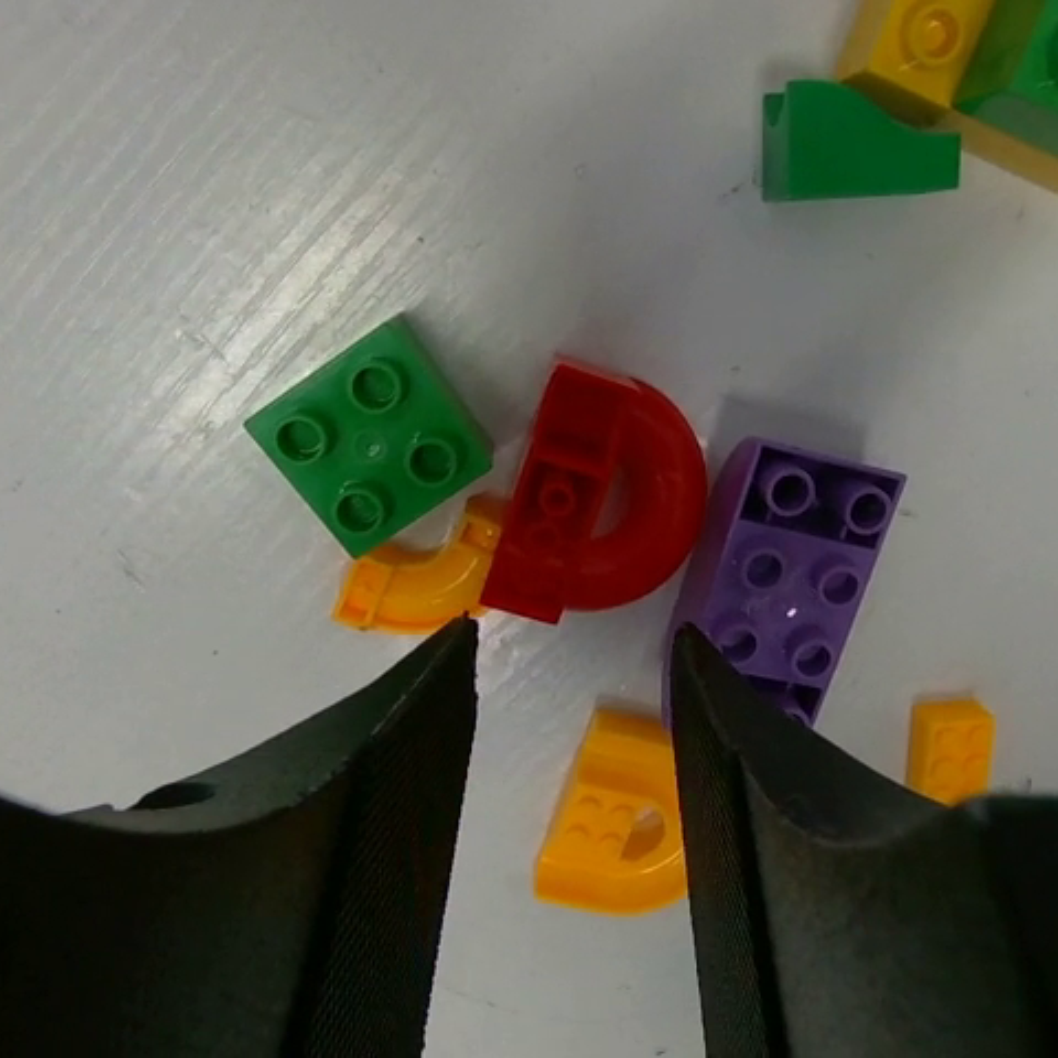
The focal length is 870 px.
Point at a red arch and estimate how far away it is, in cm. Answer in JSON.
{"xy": [596, 508], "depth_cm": 16.3}
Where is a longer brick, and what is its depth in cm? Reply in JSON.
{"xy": [794, 571], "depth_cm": 17.0}
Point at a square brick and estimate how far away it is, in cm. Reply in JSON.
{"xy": [366, 435], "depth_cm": 15.5}
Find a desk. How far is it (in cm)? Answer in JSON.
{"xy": [166, 221], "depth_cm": 15.5}
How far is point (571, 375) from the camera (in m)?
0.159
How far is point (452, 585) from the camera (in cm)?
17.6
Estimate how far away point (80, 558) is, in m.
0.174
